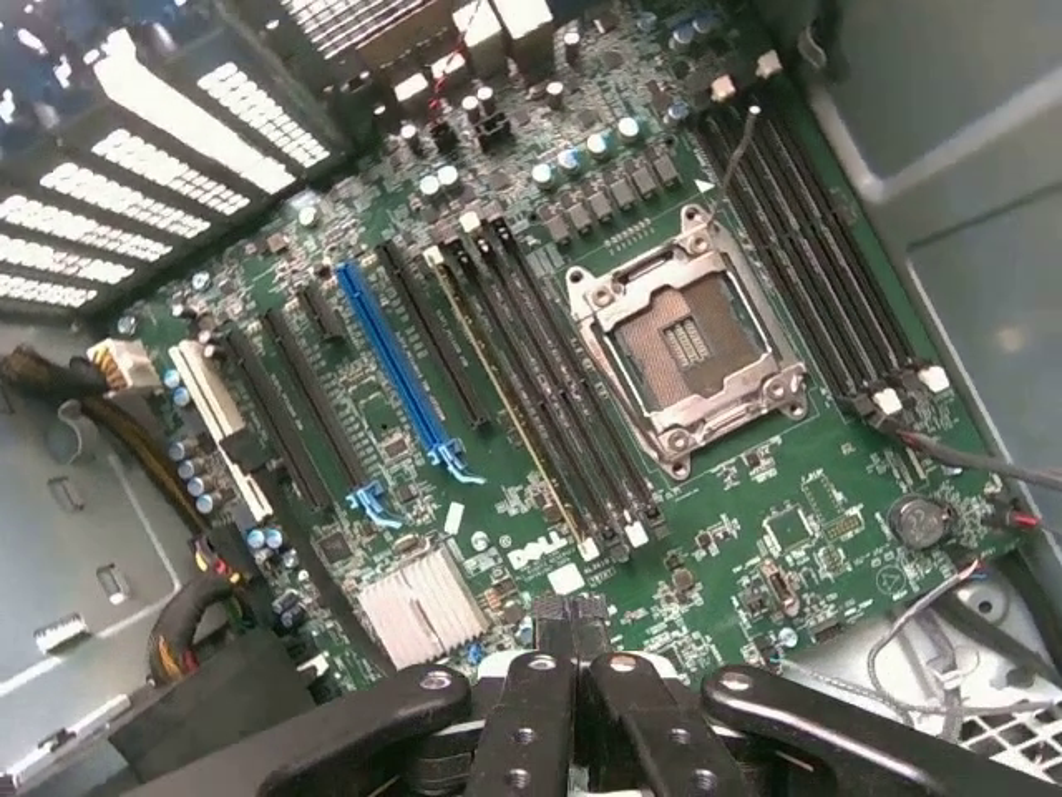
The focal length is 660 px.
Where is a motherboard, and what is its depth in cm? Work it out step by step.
Location: (588, 339)
Edges: (256, 560), (874, 235)
Span in pixels = √((874 − 256)² + (560 − 235)²) = 698 px
Actual span ≈ 30.5 cm
Depth = focal length × actual span ÷ span in pixels = 660 × 30.5 ÷ 698 = 28.8 cm
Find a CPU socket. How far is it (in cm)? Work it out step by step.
Location: (681, 327)
Edges: (640, 255), (734, 429)
Span in pixels = √((734 − 640)² + (429 − 255)²) = 198 px
Actual span ≈ 8.4 cm
Depth = focal length × actual span ÷ span in pixels = 660 × 8.4 ÷ 198 = 28.0 cm
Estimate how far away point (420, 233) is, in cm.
29.1
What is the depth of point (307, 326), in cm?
29.7
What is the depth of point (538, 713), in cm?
8.9
